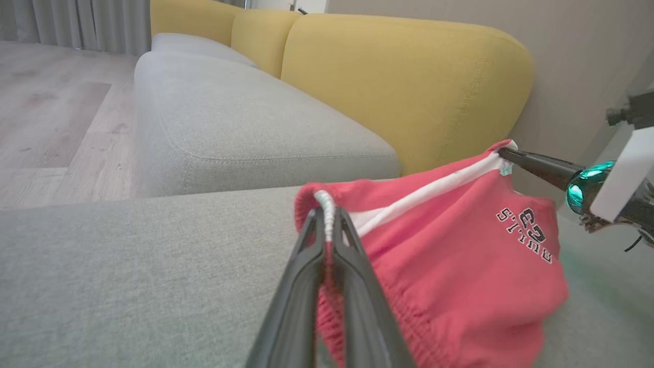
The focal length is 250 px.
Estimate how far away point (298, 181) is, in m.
0.470
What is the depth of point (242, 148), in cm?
42.1
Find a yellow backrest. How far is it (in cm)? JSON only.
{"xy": [427, 79], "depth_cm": 64.6}
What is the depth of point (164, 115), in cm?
48.4
